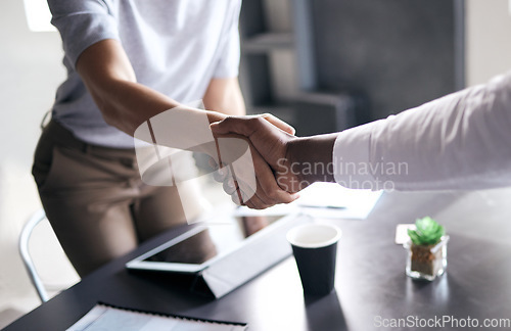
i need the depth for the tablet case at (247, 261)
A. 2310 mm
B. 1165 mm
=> B
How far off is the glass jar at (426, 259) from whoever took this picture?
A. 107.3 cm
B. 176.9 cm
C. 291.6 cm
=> A
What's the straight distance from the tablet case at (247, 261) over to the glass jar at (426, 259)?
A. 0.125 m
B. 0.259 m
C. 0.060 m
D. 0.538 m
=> B
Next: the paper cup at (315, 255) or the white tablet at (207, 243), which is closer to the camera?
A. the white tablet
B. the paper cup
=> B
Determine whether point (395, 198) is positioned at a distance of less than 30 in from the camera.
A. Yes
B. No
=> B
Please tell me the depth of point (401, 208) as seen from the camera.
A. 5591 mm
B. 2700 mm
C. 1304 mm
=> C
